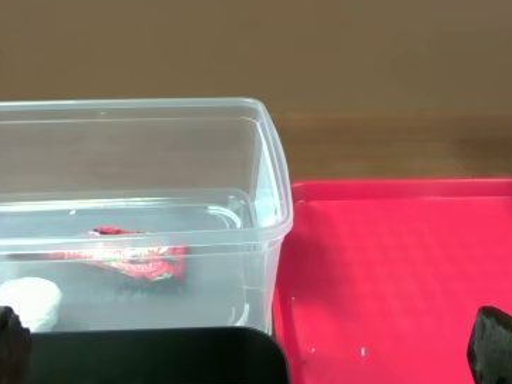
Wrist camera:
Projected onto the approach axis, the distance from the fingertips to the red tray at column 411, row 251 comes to 239 millimeters.
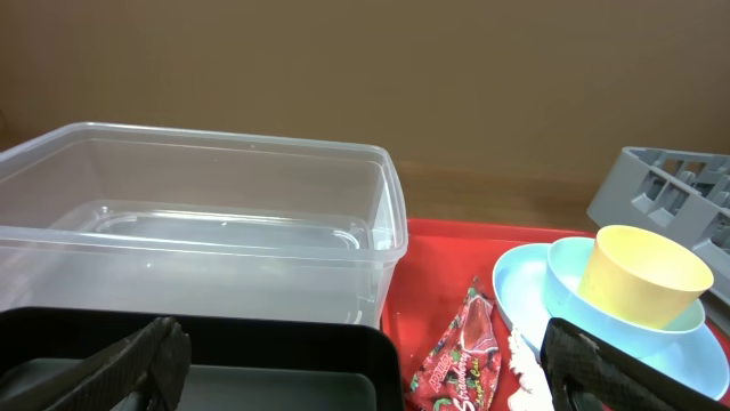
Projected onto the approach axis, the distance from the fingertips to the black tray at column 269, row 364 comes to 116 millimeters.
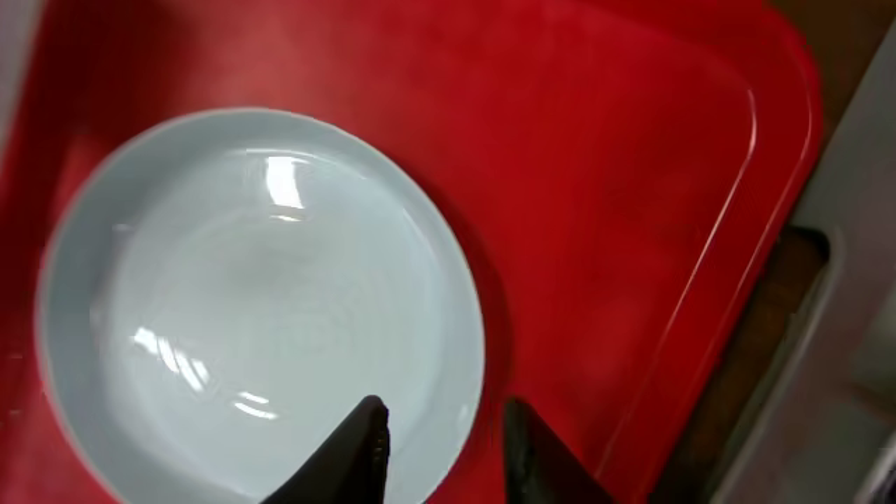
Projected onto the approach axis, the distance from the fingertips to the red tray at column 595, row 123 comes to 115 millimeters.
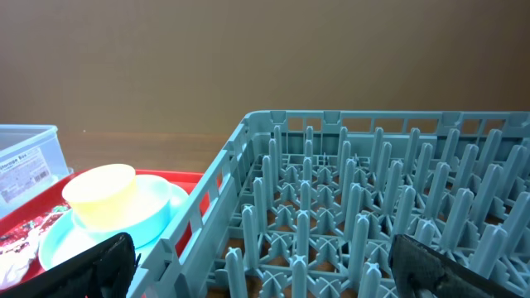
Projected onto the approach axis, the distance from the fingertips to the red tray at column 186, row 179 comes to 331 millimeters.
